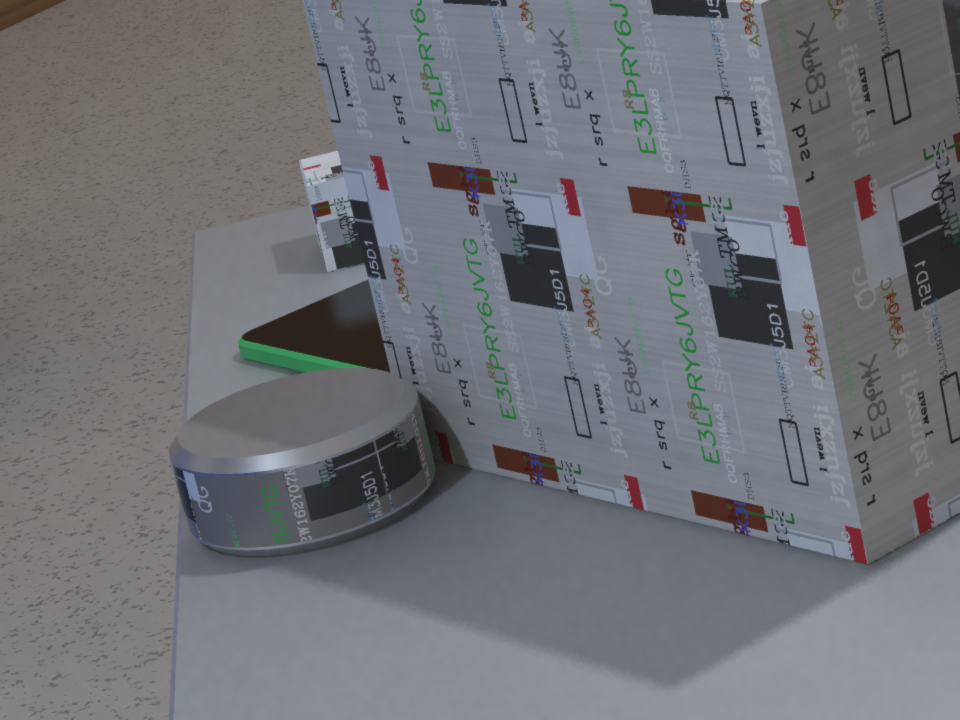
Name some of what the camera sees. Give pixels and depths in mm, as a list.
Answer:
- can (302,461): 1006 mm

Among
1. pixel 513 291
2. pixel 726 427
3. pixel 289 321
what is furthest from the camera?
pixel 289 321

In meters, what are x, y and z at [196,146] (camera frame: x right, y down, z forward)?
(-0.394, -0.297, 4.377)

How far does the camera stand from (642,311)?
951 millimetres

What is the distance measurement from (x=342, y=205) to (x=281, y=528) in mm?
319

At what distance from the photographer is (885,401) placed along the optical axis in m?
0.907

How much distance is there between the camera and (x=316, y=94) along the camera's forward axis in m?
4.520

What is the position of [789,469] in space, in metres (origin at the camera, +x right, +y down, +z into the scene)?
(0.091, 0.032, 0.923)

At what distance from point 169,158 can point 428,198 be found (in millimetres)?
3359

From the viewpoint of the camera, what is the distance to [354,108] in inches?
40.66

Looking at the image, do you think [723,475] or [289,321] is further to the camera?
[289,321]

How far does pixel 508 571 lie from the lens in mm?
966

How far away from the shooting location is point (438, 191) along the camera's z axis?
1012 millimetres

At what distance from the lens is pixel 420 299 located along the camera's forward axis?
41.09 inches

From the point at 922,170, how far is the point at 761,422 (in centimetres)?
8.8

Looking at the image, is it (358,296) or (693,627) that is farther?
(358,296)

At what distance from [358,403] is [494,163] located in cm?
10.4

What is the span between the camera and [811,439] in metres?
0.910
